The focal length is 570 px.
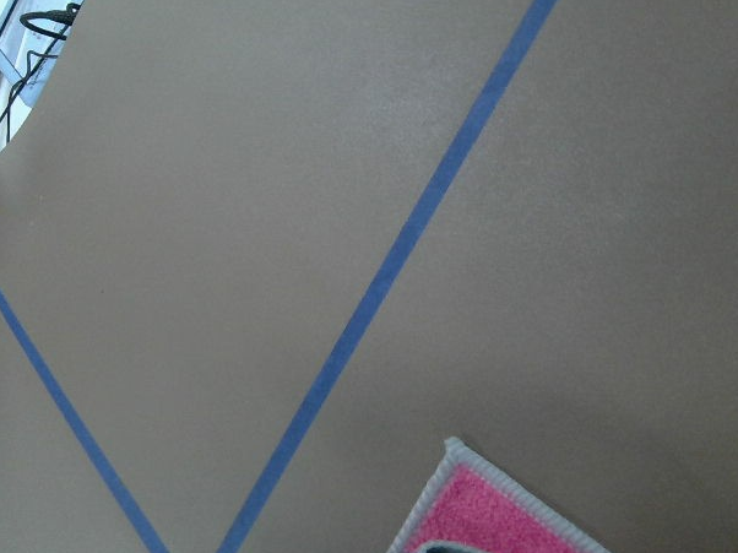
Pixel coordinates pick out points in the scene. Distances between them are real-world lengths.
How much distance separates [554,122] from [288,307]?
0.482ft

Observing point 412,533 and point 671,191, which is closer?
point 671,191

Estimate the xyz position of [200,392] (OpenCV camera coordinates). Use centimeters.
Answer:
(-8.9, 6.2, 30.0)

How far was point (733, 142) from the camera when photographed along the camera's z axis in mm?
187

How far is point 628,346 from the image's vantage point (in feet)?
0.627

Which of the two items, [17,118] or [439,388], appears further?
[17,118]

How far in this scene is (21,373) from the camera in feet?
1.329

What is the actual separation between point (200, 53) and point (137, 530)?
0.289 m

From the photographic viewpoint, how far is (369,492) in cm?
23.2

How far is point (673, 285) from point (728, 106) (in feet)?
0.208

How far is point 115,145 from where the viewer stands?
1.310ft

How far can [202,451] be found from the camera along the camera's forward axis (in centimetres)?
28.9

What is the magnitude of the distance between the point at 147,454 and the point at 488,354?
205mm

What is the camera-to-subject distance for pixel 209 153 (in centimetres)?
33.9

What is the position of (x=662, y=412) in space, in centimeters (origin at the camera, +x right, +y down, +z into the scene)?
(9.5, 4.4, 18.1)

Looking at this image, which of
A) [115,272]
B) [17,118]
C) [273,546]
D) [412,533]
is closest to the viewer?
[412,533]

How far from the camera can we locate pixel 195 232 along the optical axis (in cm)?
33.0

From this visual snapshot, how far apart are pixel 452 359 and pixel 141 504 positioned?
0.653ft

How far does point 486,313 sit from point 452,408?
0.040 meters

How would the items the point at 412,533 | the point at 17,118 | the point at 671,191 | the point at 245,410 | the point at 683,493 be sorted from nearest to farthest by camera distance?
the point at 683,493 → the point at 671,191 → the point at 412,533 → the point at 245,410 → the point at 17,118

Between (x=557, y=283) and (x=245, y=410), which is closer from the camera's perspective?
(x=557, y=283)

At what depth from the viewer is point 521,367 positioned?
0.687ft

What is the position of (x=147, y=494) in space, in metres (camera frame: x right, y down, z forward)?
(-0.120, 0.118, 0.305)
